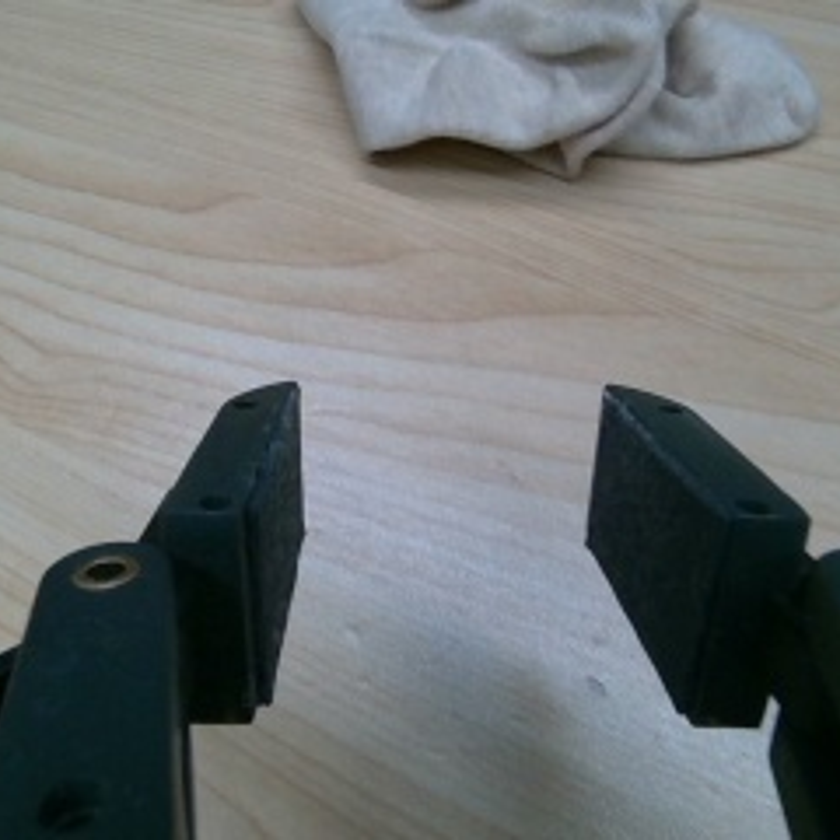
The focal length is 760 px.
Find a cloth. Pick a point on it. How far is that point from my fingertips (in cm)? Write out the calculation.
Where the fingertips would meet: at (447, 464), depth ≈ 11.2 cm
Cloth: at (558, 78), depth ≈ 19.3 cm
Ahead = object depth - fingertip depth = 19.3 - 11.2 = 8.1 cm
Right of the fingertips ≈ 3.5 cm
Down from the fingertips ≈ -9.3 cm
Distance = sqrt(ahead^2 + right^2 + down^2) = sqrt(8.1^2 + 3.5^2 + (-9.3)^2) = 12.8 cm
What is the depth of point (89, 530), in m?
0.15
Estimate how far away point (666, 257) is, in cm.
18.4
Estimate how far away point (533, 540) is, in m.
0.14
